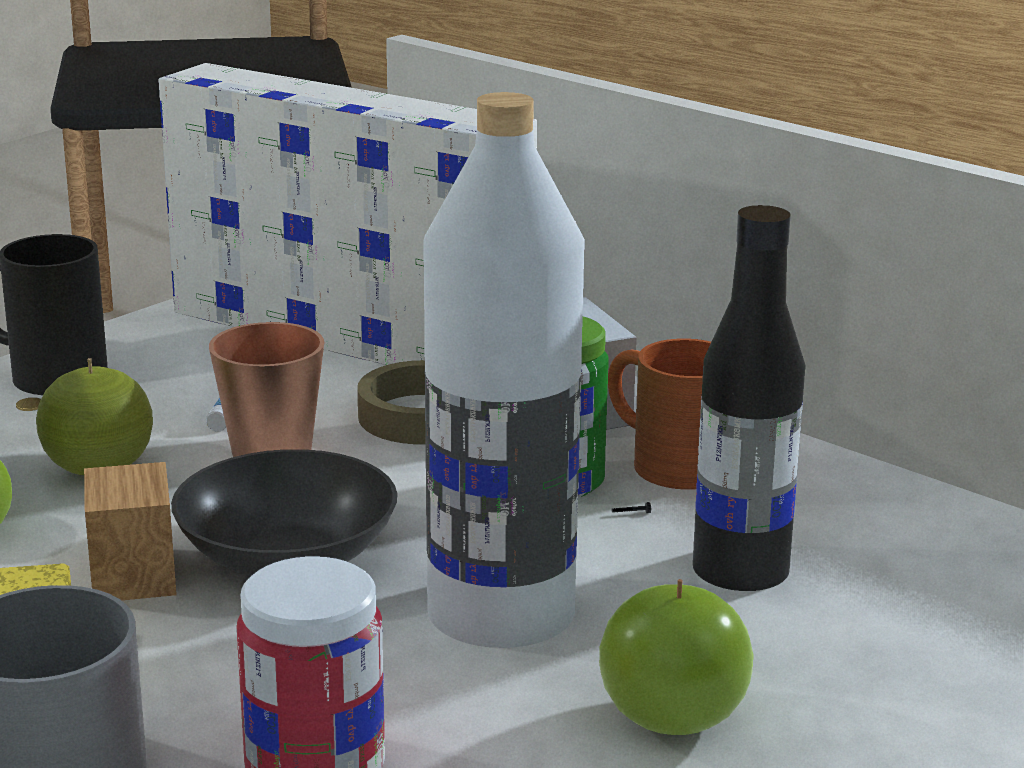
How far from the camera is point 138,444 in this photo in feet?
4.153

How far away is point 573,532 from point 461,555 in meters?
0.068

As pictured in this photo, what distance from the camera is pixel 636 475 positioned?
1.292 metres

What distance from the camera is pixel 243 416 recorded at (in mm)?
1276

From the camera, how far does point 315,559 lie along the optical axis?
963 mm

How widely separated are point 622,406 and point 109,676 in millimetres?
505

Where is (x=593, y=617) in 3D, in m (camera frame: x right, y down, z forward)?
(0.048, 0.138, 1.120)

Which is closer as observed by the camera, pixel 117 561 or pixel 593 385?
pixel 117 561

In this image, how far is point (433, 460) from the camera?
1.066 m

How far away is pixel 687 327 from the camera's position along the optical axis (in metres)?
1.576

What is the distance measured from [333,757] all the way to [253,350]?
44.7 centimetres

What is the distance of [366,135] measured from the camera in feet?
4.573

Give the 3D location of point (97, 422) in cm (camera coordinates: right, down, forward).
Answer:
(-27.2, 2.5, 124.3)

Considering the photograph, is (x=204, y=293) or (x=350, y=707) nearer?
(x=350, y=707)

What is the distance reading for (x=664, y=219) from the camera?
1557 millimetres

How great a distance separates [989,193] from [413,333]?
0.435 m

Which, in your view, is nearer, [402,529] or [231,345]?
[402,529]
